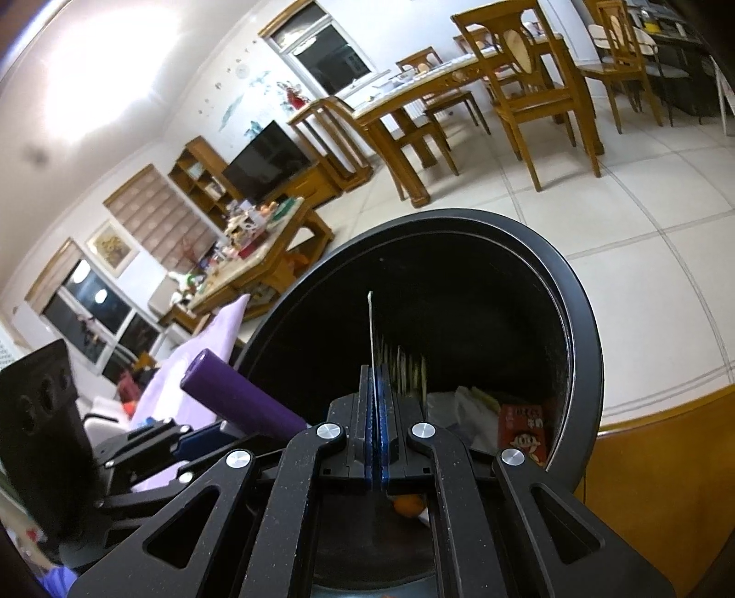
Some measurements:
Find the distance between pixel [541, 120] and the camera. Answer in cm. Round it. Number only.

173

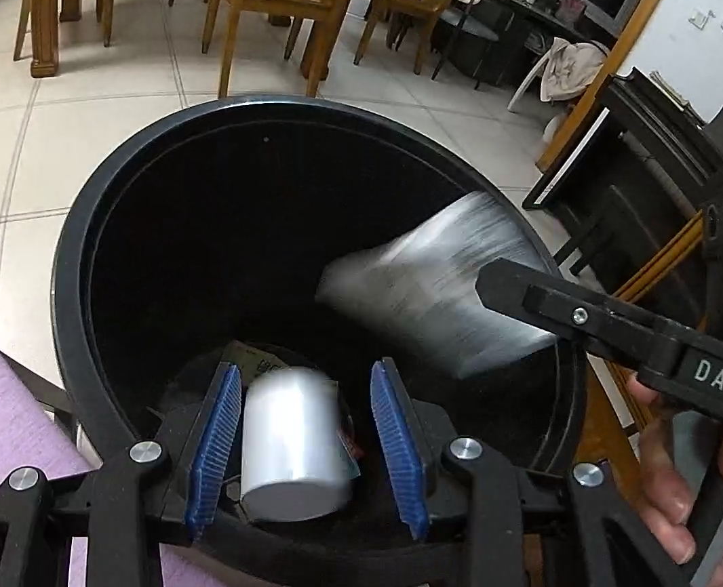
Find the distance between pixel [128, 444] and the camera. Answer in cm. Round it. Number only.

10

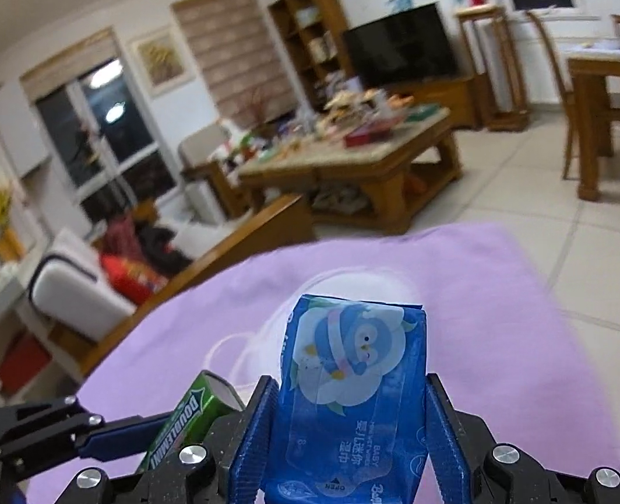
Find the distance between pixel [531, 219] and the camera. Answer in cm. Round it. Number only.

155

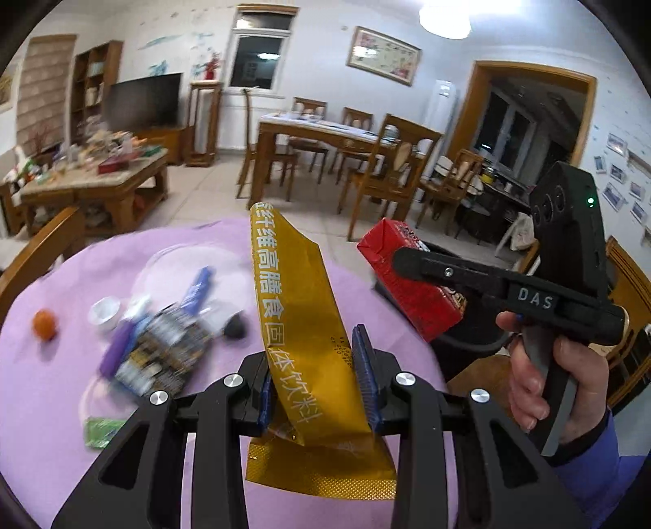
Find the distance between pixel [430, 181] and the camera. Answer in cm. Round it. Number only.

277

